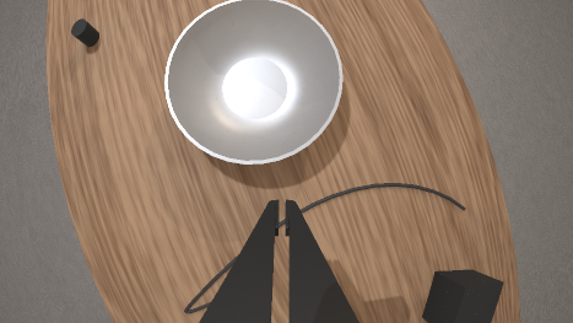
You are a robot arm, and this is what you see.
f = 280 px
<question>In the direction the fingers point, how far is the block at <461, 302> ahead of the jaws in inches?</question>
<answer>0.4 in.</answer>
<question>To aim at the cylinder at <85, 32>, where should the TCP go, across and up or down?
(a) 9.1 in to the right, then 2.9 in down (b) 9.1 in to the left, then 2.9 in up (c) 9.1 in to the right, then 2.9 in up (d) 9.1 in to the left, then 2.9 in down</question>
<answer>b</answer>
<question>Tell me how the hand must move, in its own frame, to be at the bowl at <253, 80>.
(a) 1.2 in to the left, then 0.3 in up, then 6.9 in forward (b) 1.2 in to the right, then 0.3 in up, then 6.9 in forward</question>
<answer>a</answer>
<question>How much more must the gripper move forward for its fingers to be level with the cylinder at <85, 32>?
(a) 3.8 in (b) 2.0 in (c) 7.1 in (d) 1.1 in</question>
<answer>c</answer>
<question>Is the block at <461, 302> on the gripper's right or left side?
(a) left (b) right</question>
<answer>b</answer>
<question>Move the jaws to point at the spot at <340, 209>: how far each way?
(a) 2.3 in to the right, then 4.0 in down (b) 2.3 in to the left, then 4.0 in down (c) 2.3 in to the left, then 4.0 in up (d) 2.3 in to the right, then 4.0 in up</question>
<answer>a</answer>
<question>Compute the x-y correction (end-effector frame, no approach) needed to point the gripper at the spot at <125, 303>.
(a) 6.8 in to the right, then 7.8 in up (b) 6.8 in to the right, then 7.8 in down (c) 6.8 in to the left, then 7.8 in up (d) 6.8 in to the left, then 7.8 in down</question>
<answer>d</answer>
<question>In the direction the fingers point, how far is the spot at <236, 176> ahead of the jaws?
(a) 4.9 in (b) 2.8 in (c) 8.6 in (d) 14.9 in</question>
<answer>a</answer>
